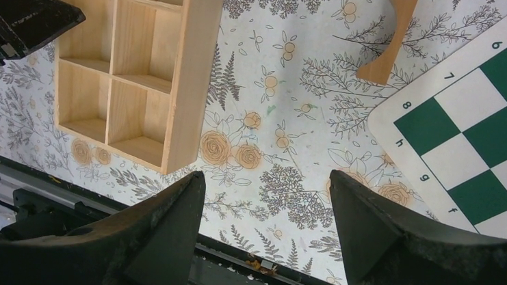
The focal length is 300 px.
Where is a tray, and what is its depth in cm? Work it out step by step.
Location: (139, 63)
Edge pixels: (55, 68), (210, 75)
Apparent span = sqrt((210 - 55)^2 + (75 - 68)^2) = 155 px
Actual span ≈ 16.7 cm
Depth = focal length * actual span / apparent span = 300 * 16.7 / 155 = 32.3 cm
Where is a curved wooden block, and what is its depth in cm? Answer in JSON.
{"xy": [400, 30], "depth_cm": 22.0}
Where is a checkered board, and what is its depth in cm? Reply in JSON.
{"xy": [482, 124], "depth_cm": 23.3}
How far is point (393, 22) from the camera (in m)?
0.242
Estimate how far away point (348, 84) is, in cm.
26.4
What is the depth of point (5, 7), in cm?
24.9
